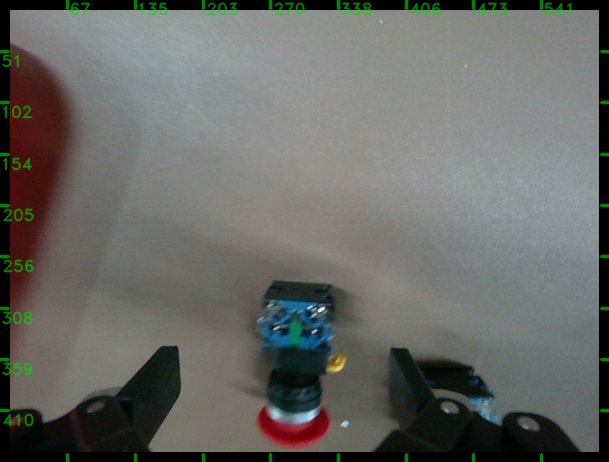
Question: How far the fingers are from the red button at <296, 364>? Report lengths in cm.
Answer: 1.0cm

